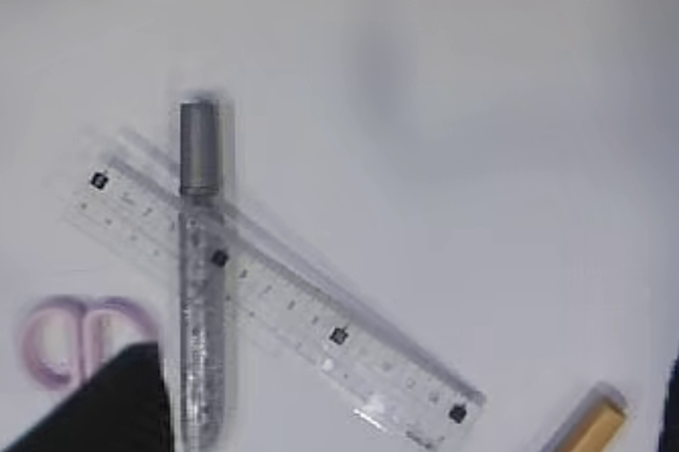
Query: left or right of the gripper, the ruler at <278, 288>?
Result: Left.
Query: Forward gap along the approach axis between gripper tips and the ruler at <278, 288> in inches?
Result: ~8.0 inches.
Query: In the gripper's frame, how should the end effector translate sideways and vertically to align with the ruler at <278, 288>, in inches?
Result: Left by 1.7 inches, then down by 4.5 inches.
